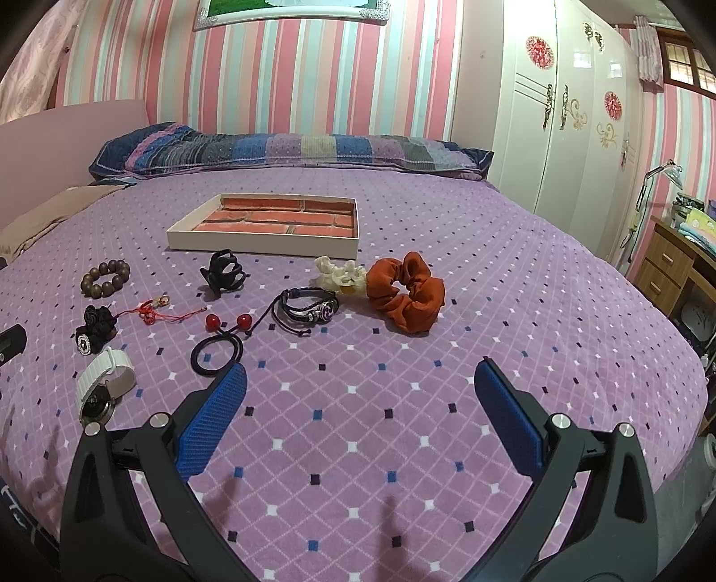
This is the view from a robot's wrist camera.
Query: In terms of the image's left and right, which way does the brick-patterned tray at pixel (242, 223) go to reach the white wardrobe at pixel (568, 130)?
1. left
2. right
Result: 2
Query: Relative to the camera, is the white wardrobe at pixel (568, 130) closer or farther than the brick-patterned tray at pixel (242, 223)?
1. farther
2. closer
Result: 1
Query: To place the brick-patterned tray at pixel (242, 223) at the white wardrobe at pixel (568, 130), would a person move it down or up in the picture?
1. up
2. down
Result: 1
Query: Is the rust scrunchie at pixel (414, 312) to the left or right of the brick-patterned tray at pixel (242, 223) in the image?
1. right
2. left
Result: 1
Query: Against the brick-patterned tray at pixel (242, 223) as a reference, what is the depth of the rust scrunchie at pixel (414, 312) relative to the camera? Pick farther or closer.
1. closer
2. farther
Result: 1
